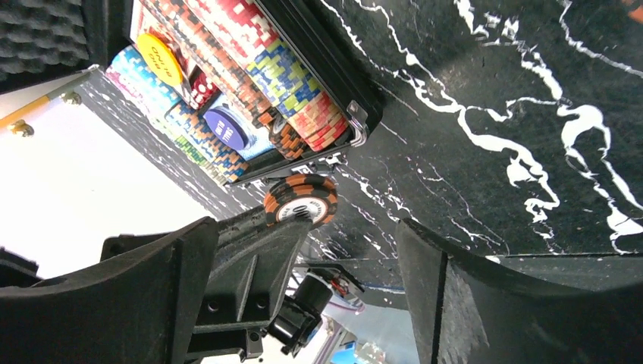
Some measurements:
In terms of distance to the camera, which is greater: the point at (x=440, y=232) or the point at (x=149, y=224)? Farther: the point at (x=149, y=224)
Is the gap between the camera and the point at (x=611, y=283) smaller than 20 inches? Yep
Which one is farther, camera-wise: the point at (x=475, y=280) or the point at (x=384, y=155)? That's the point at (x=384, y=155).
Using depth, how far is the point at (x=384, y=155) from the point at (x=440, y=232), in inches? approx 3.7 inches
